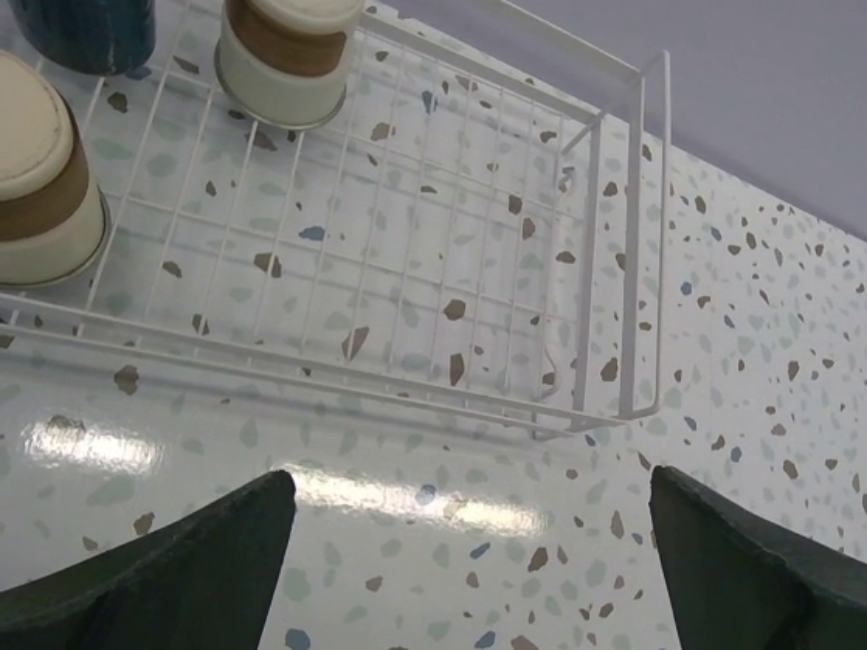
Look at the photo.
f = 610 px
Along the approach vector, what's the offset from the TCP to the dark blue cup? about 0.249 m
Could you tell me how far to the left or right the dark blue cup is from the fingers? left by 0.197 m
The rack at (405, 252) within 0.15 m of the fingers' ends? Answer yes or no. no
